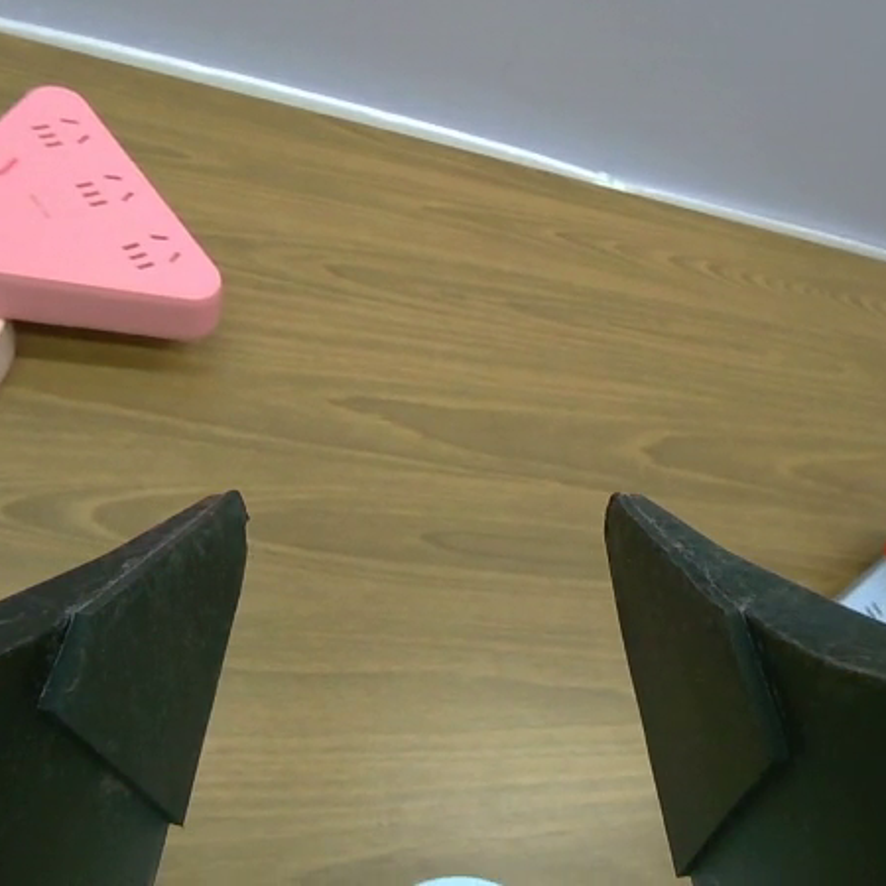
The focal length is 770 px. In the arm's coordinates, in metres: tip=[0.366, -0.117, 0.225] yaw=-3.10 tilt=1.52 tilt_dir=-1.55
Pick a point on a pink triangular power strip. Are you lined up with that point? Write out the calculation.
Pink triangular power strip: at (46, 231)
Spot straight below the gripper: (272, 752)
Gap right in the image ≈ -0.134 m
Gap up in the image ≈ 0.193 m
Image right, in the arm's axes = (cos(yaw), sin(yaw)) = (cos(-3.10), sin(-3.10)) = (-0.999, -0.042)
Image up, in the arm's axes = (-sin(yaw), cos(yaw)) = (0.042, -0.999)
Move = gap right × image right + gap up × image up = -0.134 × (-0.999, -0.042) + 0.193 × (0.042, -0.999) = (0.142, -0.187) m
New position = tip + move = (0.366, -0.117) + (0.142, -0.187) = (0.508, -0.304) m
Length of the move = √(0.142² + (-0.187)²) = 0.235 m
Lined up (within 0.02 m)? 0.235 ≥ 0.02, so no
